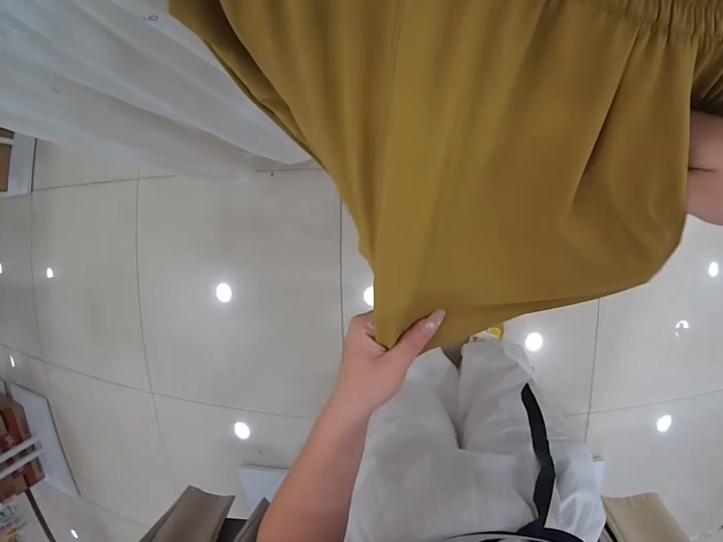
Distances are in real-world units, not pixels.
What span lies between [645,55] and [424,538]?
0.471 meters

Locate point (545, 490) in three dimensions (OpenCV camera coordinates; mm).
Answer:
(209, 277, 419)

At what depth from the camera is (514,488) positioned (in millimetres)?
425

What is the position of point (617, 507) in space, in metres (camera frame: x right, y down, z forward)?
(0.577, 0.600, 0.739)

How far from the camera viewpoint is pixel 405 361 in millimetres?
324

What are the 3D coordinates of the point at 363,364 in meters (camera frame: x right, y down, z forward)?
(0.000, 0.075, 0.327)

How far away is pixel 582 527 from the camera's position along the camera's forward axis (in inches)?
15.14

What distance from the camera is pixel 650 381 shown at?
109.3 cm

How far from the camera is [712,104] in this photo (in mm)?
142

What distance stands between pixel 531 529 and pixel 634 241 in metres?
0.354

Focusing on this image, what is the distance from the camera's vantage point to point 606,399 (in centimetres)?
114.5

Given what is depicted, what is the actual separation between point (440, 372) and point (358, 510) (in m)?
0.528

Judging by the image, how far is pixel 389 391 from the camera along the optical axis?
0.327 m

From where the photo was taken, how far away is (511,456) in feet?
1.617

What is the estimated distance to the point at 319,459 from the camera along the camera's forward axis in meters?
0.338
